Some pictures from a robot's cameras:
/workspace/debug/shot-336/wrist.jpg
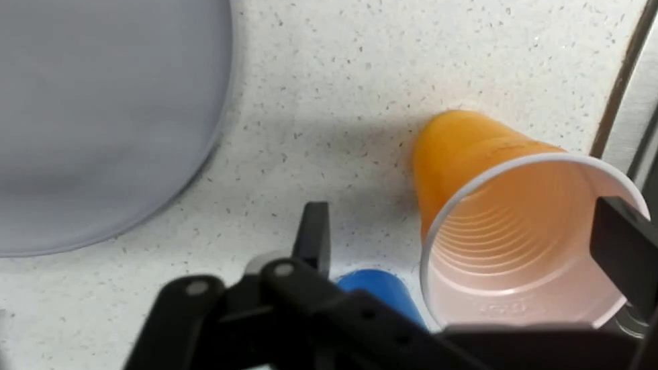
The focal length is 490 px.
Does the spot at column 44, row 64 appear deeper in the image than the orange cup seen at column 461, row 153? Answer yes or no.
Yes.

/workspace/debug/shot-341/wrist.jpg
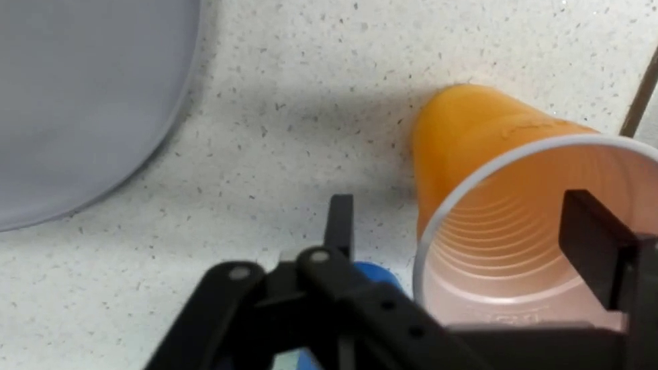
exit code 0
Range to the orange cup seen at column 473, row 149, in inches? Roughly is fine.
6

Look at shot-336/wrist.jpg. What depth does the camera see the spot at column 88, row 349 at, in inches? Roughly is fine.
14

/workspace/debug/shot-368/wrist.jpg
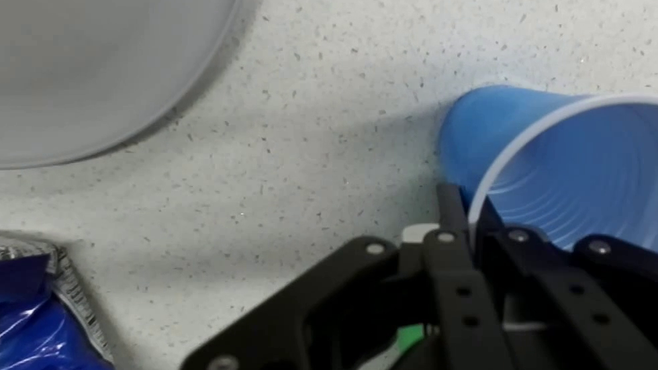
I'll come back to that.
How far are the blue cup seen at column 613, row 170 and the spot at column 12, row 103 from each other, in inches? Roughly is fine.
11

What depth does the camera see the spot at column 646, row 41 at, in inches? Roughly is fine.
9

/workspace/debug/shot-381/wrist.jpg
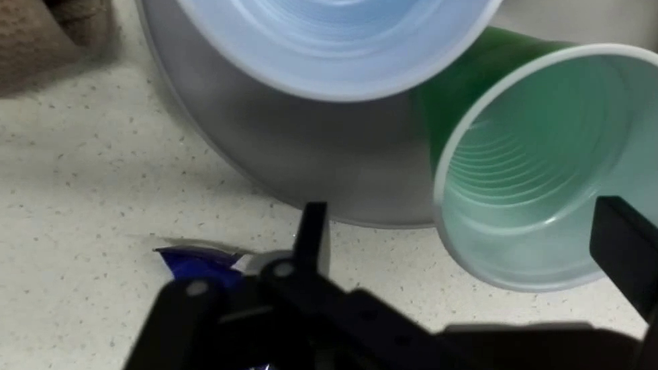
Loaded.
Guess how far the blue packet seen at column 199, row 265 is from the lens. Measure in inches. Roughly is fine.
11

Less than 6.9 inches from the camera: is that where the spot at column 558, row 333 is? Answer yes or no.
Yes.

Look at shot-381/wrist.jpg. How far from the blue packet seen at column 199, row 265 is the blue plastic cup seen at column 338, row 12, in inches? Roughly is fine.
6

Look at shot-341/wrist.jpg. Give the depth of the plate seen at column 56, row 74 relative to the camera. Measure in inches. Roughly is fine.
9

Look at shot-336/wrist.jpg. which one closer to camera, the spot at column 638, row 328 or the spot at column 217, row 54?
spot at column 217, row 54

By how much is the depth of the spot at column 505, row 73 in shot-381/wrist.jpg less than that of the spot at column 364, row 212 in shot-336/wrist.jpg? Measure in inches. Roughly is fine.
7

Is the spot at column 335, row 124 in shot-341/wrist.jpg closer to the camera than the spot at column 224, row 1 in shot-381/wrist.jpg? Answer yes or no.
No.

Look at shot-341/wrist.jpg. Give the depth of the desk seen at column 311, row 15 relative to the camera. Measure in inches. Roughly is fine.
9

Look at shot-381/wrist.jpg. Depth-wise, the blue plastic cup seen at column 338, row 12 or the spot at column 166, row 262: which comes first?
blue plastic cup seen at column 338, row 12

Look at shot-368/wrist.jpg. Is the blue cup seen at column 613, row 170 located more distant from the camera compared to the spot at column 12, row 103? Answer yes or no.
No.

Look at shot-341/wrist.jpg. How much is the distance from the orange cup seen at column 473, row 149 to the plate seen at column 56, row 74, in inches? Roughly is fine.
8

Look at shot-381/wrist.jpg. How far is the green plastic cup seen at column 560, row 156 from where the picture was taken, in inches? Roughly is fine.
8

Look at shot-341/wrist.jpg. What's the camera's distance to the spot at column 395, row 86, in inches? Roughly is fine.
10

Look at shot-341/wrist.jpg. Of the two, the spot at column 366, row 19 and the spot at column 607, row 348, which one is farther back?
spot at column 366, row 19

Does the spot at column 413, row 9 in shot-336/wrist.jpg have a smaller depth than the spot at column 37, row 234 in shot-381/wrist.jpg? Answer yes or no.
Yes.

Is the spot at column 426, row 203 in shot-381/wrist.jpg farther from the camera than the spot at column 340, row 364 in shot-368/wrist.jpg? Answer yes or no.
Yes.

